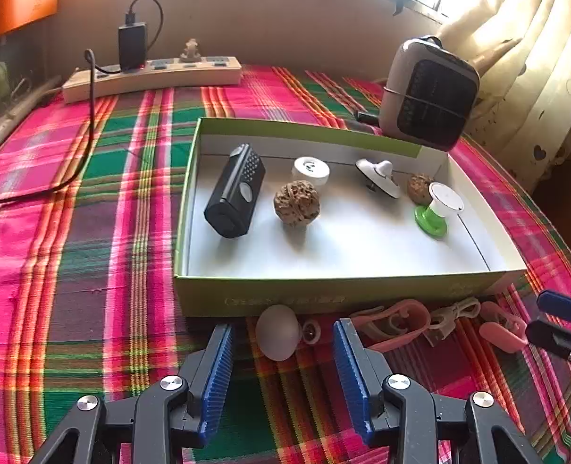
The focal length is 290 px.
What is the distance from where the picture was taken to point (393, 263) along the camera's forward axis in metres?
0.19

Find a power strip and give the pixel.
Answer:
(151, 78)

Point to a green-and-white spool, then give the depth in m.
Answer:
(437, 210), 0.208 m

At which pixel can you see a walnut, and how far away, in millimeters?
[296, 204], 174 millimeters

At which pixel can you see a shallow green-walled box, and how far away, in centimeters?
[331, 298], 13.9 centimeters

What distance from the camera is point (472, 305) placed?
0.17m

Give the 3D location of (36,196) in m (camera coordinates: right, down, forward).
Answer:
(-0.198, -0.033, 0.168)

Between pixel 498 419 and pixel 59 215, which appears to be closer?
pixel 498 419

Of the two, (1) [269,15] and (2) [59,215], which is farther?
(1) [269,15]

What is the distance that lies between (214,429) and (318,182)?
6.77 inches

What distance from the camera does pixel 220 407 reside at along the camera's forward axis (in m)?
0.08

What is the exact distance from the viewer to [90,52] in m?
0.16

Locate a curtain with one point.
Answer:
[543, 50]

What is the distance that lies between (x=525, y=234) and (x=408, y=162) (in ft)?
0.62

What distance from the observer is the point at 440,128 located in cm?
30.3

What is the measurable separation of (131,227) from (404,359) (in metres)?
0.18

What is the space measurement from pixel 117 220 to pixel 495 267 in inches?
11.50

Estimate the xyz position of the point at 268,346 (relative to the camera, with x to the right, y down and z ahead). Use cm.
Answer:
(-0.7, 5.0, 12.0)

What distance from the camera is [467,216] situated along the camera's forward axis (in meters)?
0.23

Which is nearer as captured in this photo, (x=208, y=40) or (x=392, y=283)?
(x=392, y=283)

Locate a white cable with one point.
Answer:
[453, 316]

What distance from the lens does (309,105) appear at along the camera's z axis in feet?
1.16

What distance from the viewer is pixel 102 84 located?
0.29m
